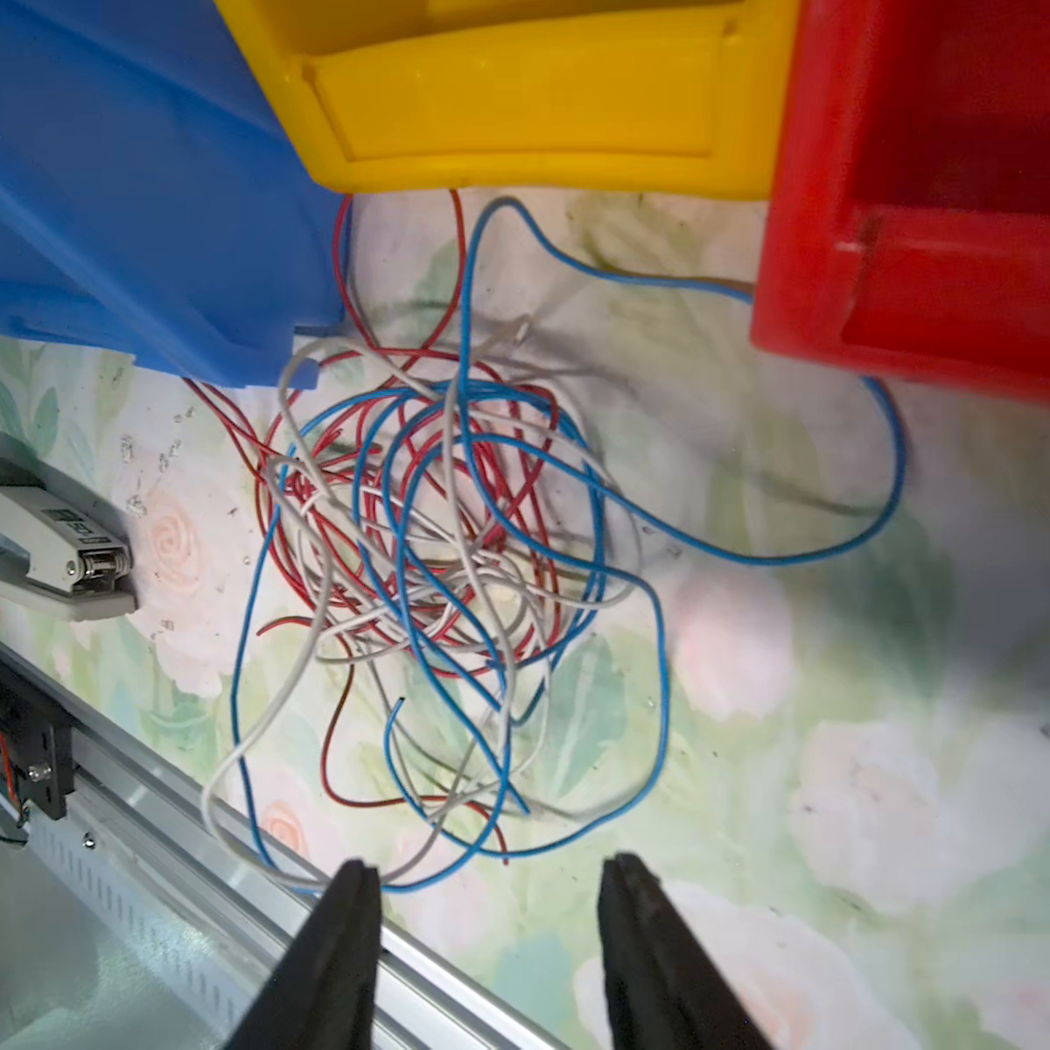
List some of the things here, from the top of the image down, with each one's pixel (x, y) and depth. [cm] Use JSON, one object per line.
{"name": "yellow plastic bin", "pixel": [372, 95], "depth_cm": 13.1}
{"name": "white cable", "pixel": [476, 603], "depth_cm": 18.7}

